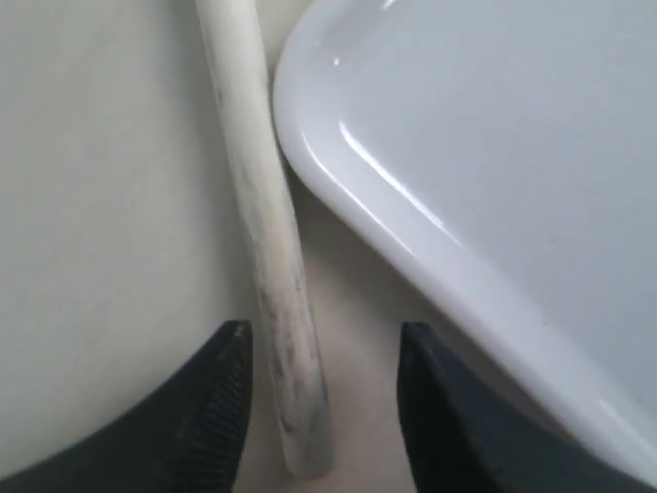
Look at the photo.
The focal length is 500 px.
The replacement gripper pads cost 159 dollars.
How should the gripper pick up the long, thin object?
Close the fingers gently across its narrow width, taking care not to bump the glossy white item beside it.

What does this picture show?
A pale, smudged stick-like object lies on a light surface beside a glossy white item with a rounded corner, with two dark gripper fingers at the bottom edge.

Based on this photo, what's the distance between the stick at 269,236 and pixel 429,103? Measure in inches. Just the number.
2.2

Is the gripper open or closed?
It is open.

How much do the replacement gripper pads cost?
They cost 159 dollars.

